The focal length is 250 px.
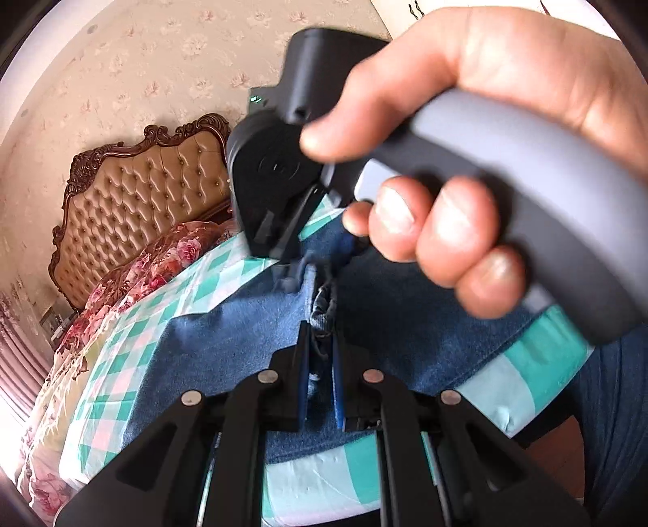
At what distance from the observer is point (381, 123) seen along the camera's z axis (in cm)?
6.2

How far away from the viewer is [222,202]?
4.757 ft

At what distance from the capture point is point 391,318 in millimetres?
182

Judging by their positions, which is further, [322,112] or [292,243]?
[292,243]

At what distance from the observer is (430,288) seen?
0.187 metres

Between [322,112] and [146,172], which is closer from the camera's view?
[322,112]

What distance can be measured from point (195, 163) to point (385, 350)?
5.163 feet

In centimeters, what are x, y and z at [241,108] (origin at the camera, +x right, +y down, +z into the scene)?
(-51.4, -99.1, 128.4)

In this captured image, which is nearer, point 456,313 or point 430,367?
point 430,367

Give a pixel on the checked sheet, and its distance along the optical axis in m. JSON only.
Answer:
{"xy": [133, 348], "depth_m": 0.379}

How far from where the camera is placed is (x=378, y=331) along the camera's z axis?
17.8cm

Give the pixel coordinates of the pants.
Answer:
(227, 344)

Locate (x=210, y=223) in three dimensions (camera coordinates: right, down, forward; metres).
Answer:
(-0.594, -0.224, 1.213)

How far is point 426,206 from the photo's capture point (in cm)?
6.1

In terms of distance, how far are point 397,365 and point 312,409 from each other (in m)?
0.063

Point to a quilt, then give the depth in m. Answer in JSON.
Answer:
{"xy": [161, 259], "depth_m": 0.951}

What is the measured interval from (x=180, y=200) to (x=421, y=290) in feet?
5.314

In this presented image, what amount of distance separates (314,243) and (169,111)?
1.625m

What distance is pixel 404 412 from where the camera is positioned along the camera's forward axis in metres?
0.062

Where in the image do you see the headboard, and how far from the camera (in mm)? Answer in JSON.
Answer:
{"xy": [133, 198], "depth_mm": 1285}

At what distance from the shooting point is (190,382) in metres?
0.182
